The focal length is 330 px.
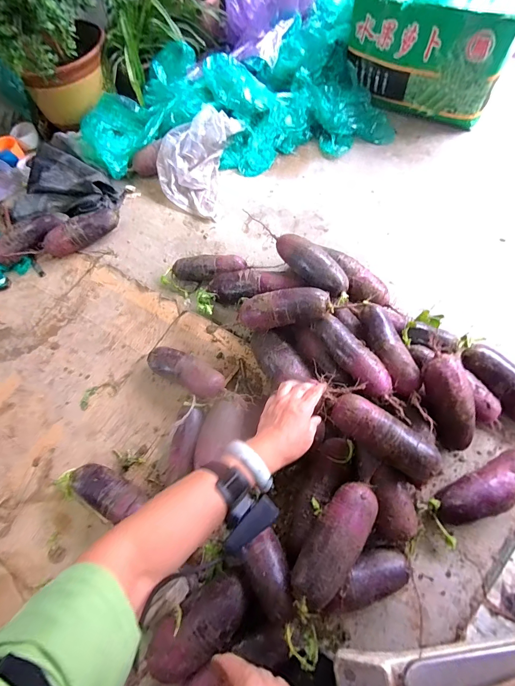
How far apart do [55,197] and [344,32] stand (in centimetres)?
100.7

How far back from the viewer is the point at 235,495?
14.84 inches

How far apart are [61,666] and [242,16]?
1.521 m

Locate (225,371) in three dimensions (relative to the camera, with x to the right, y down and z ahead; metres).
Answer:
(-0.073, 0.065, 0.749)

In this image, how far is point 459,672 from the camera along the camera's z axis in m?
0.439

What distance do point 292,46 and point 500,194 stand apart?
31.98 inches

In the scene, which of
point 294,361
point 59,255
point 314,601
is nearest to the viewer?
point 314,601

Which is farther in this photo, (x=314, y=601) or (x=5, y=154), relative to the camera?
(x=5, y=154)

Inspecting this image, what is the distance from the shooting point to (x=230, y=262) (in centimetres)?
81.2

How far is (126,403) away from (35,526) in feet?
0.918

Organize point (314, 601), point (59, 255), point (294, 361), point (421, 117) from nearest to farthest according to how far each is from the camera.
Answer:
point (314, 601)
point (294, 361)
point (59, 255)
point (421, 117)

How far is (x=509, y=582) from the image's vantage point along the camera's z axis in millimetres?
551

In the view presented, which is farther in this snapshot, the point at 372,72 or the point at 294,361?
the point at 372,72

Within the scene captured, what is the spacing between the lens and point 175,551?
32.2cm

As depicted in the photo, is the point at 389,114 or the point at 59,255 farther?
the point at 389,114

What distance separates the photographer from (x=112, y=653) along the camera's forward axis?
0.226 m

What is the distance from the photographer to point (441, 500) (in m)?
0.571

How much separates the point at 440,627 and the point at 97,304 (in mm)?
958

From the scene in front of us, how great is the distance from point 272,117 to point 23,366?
994 mm

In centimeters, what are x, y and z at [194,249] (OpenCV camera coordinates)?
(-17.5, -26.0, 91.9)

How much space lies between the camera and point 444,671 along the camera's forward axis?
0.442m

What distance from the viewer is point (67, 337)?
0.830 metres

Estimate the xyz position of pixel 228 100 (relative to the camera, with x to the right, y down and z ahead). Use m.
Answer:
(-0.089, -0.737, 1.007)
